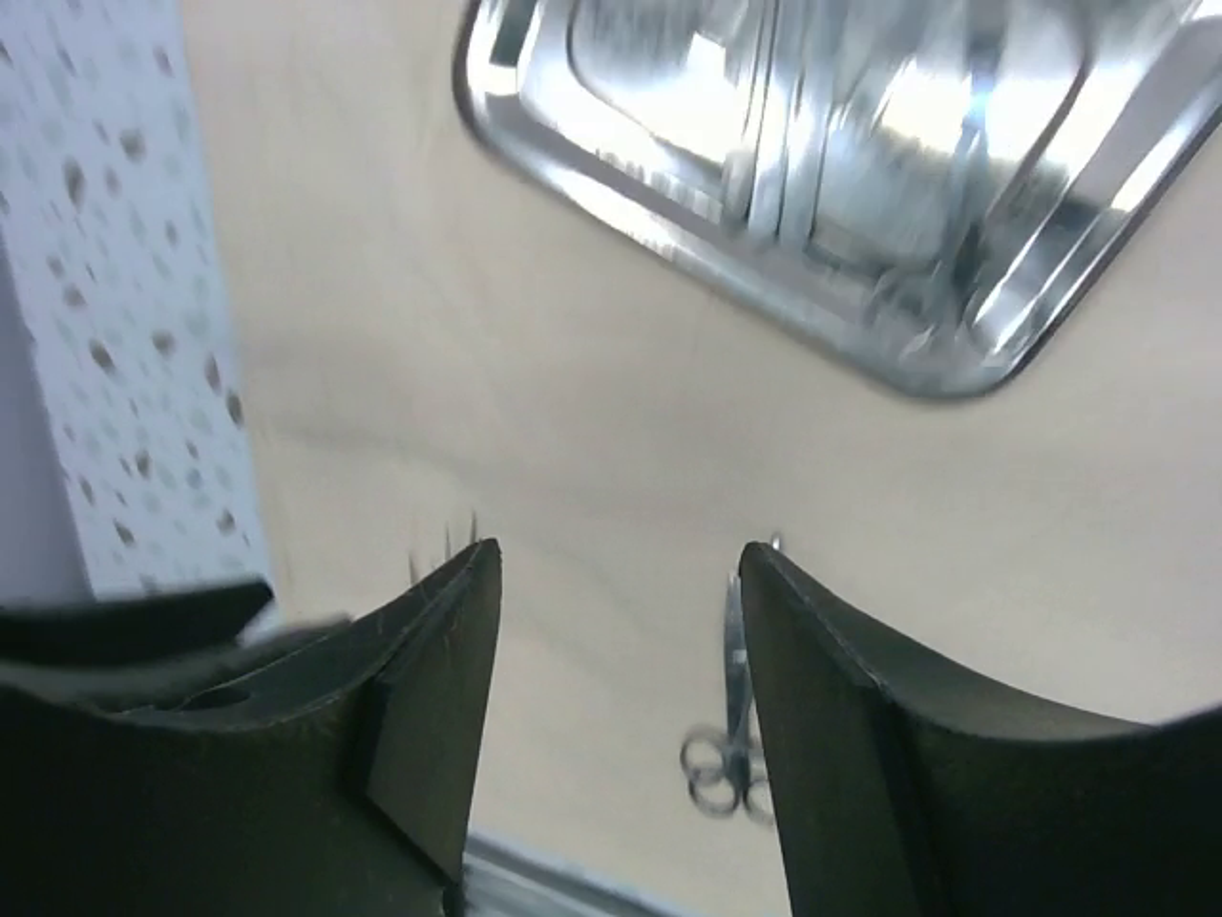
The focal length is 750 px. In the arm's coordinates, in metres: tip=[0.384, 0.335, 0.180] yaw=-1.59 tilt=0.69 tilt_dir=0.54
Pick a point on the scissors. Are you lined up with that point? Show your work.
Scissors: at (722, 759)
Going straight down, the gripper lands at: (793, 401)
Gap right in the picture ≈ -0.024 m
Gap up in the picture ≈ -0.179 m
Picture right, in the arm's axes = (cos(yaw), sin(yaw)) = (cos(-1.59), sin(-1.59)) = (-0.019, -1.000)
Picture up, in the arm's axes = (-sin(yaw), cos(yaw)) = (1.000, -0.019)
Move = gap right × picture right + gap up × picture up = -0.024 × (-0.019, -1.000) + (-0.179) × (1.000, -0.019) = (-0.179, 0.027) m
New position = tip + move = (0.384, 0.335) + (-0.179, 0.027) = (0.205, 0.362) m
Length of the move = √((-0.179)² + 0.027²) = 0.181 m
Lined up (within 0.02 m)? 0.181 ≥ 0.02, so no
